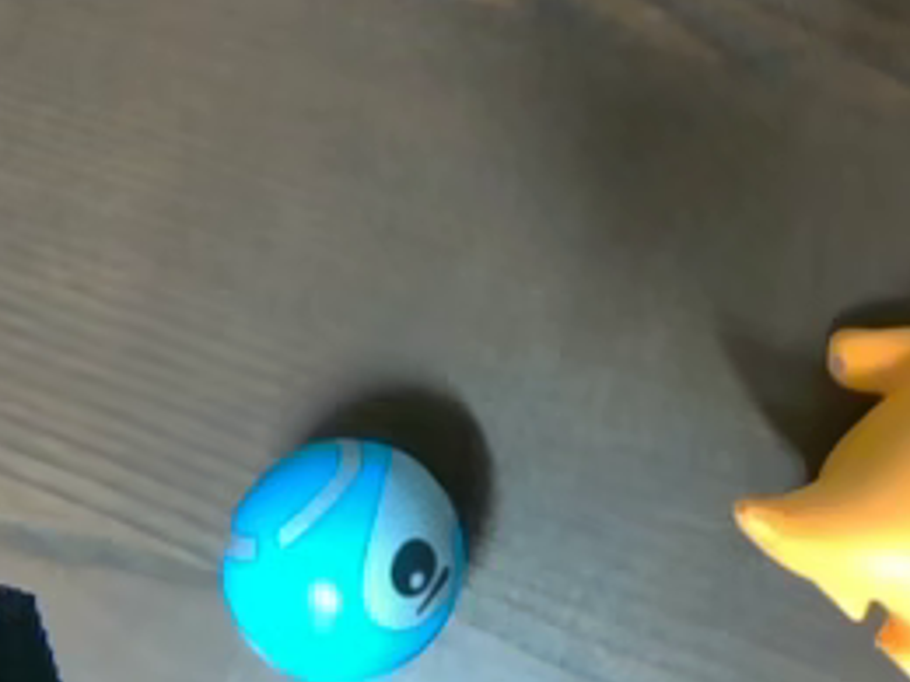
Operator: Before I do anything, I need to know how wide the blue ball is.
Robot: 56 mm
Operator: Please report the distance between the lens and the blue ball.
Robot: 261 mm
